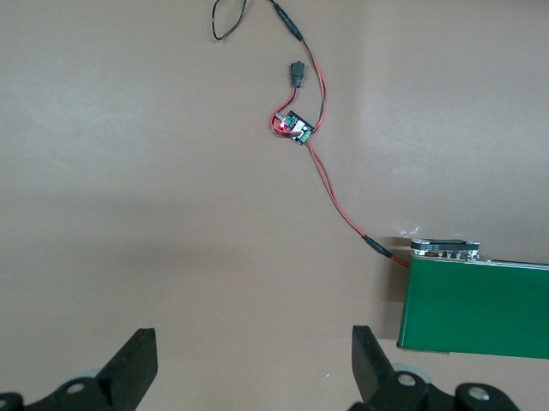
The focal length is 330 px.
The along-axis distance from the fingertips to the small circuit board at (x=292, y=123) works out to 388 mm.
Viewed through the wrist-mounted camera, the small circuit board at (x=292, y=123) is displaced vertically from the gripper's boresight by 167 mm up.
The side-to-side move that centers the gripper on the small circuit board at (x=292, y=123) is 35 mm right.
